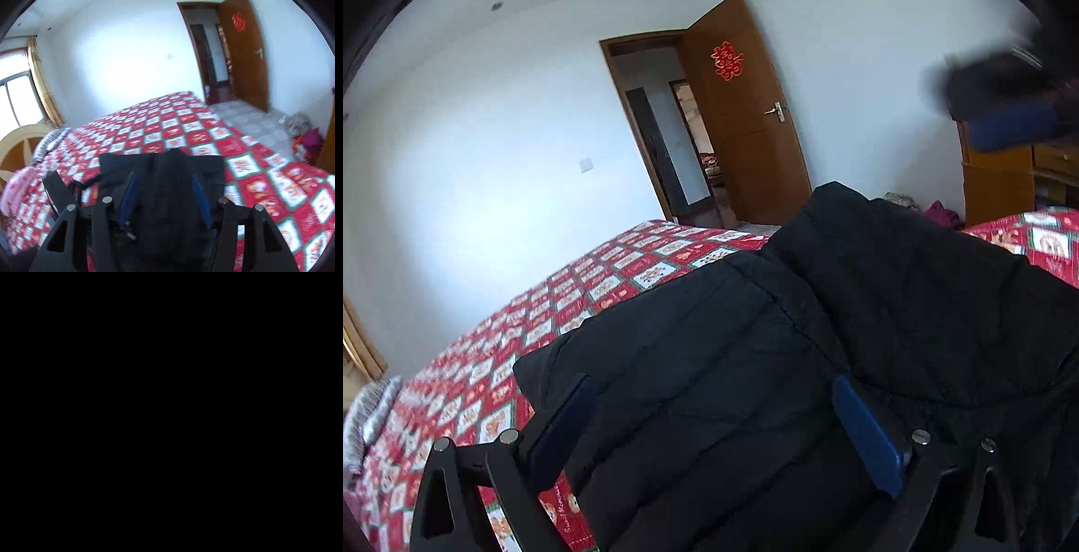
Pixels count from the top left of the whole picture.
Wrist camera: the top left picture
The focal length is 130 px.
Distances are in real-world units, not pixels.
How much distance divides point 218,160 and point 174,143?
0.21 meters

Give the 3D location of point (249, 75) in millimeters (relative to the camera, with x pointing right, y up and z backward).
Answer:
(1278, 999, -1421)

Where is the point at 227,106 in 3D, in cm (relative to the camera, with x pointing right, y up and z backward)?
(101.8, 58.1, -184.8)

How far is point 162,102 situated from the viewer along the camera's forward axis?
1034mm

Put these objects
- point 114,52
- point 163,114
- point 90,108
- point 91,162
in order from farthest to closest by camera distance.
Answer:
point 90,108 → point 114,52 → point 163,114 → point 91,162

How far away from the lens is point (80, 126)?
2044 mm

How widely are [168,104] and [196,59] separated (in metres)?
1.39

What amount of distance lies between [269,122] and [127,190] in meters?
1.74

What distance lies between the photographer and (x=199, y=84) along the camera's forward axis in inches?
76.23

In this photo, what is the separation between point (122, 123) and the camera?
0.90 m

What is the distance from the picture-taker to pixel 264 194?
0.689 ft

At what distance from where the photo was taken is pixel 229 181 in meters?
0.28

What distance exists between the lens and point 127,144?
60.4cm

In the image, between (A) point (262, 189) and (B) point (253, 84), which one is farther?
(B) point (253, 84)

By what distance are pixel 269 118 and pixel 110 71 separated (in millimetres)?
2407

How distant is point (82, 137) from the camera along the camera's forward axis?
946mm

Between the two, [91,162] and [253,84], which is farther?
[253,84]

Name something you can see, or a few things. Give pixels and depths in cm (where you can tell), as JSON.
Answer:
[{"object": "bed", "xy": [272, 188]}, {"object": "door", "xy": [245, 52], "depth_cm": 124.1}, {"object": "jacket", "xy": [165, 167]}, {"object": "pink cloth", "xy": [19, 188]}]
